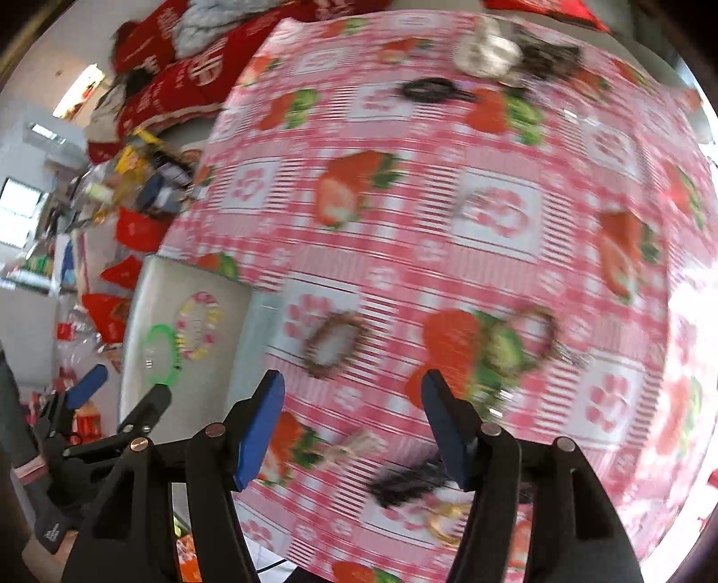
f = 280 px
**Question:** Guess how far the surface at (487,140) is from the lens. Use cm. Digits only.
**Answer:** 19

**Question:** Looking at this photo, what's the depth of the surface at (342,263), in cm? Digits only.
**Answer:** 22

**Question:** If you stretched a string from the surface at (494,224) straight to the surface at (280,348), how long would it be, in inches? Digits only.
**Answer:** 8

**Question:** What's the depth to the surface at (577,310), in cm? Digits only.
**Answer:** 15

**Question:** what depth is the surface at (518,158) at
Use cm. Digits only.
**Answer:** 18

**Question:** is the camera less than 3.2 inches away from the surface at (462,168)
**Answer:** No

